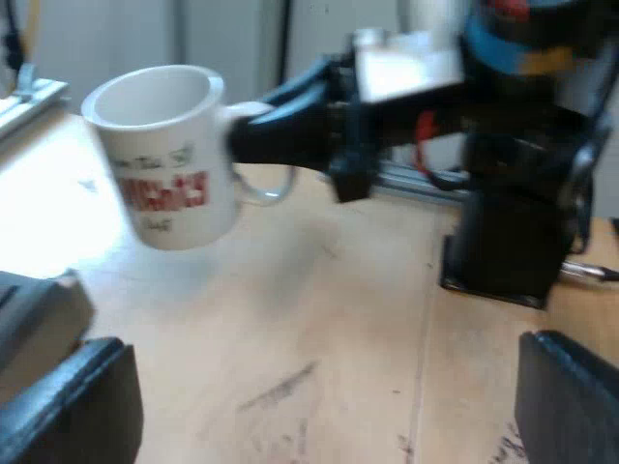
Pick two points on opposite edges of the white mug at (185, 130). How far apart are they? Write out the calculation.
Physical size ~ 11.4 cm
Edge pixels: (157, 67), (229, 229)
Size in the image = sqrt((229 - 157)**2 + (229 - 67)**2) = 177 px
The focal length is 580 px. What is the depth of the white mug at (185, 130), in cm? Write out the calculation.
Distance from the camera = focal length * physical size / size in the image = 580 * 11.4 / 177 = 37.4 cm
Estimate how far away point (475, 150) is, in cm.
39.4
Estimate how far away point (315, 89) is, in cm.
34.1
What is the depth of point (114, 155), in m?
0.343
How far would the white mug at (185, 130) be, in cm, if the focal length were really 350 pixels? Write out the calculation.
Distance from the camera = focal length * physical size / size in the image = 350 * 11.4 / 177 = 22.5 cm
